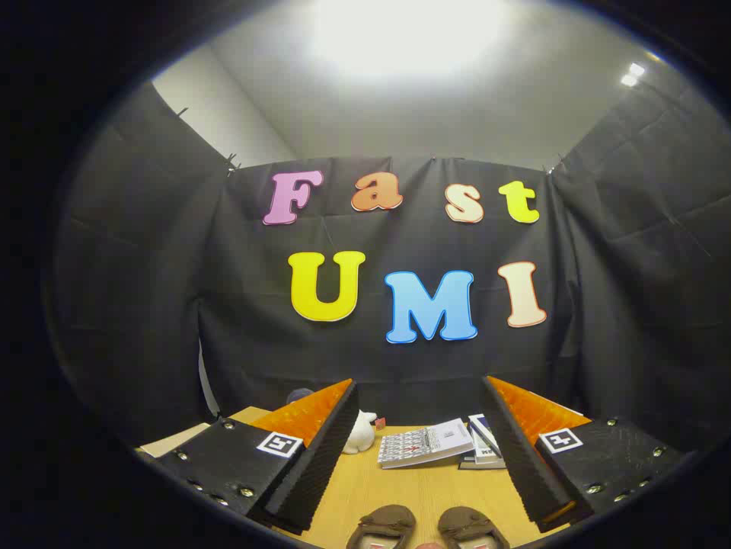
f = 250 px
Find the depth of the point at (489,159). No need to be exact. Looks like 197 centimetres.
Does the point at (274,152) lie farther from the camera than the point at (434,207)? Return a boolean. true
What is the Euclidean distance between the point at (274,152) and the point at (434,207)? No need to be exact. ~186 centimetres
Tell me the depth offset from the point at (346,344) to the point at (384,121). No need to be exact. The gap is 94 centimetres.
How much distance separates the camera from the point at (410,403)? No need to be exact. Roughly 81 centimetres from the viewpoint.
